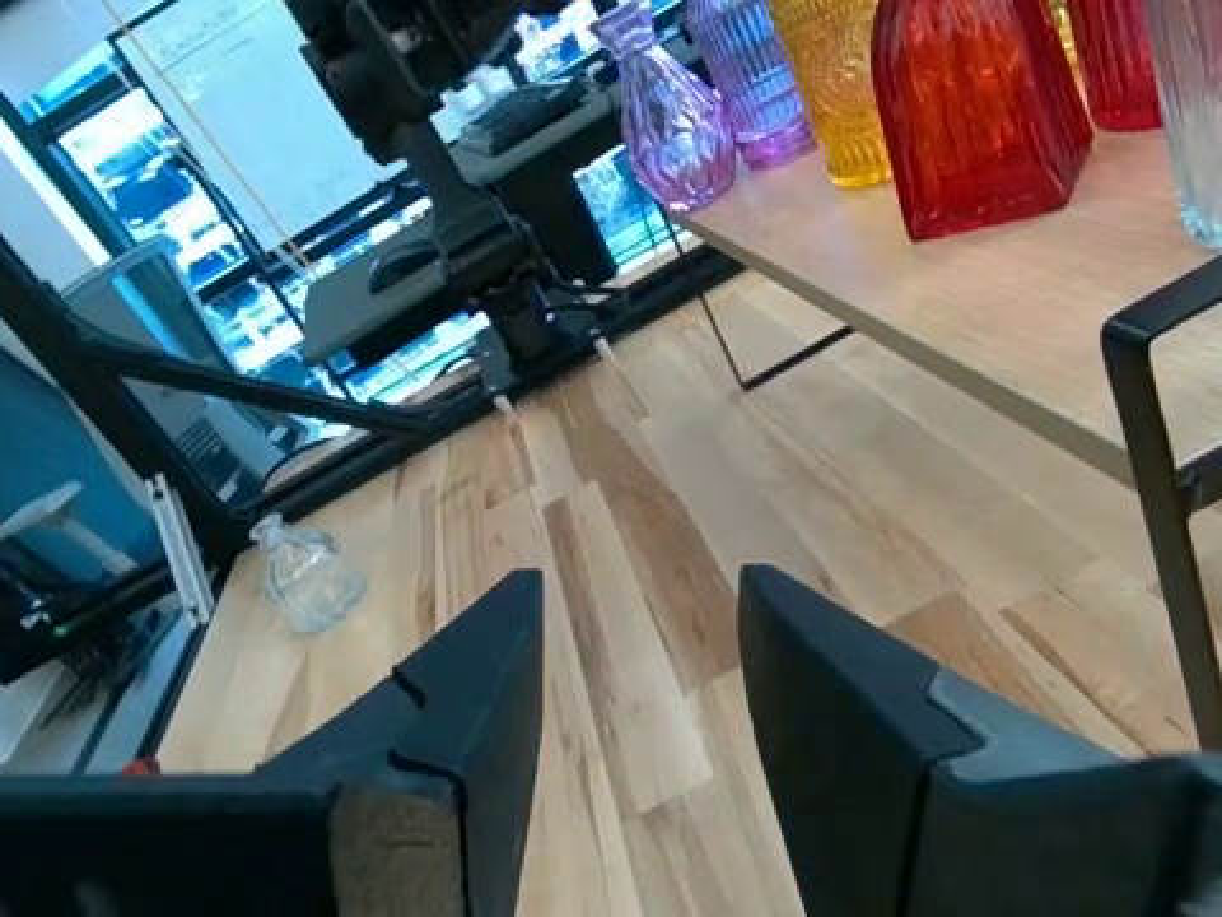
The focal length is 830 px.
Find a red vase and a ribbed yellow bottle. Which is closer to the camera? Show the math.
Red vase: pixel (989, 131), depth ≈ 26.3 cm
Ribbed yellow bottle: pixel (841, 47), depth ≈ 33.3 cm
Compare the depths: 26.3 < 33.3
Answer: red vase
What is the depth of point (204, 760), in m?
0.536
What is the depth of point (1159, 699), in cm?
27.5
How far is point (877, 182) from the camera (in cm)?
36.0
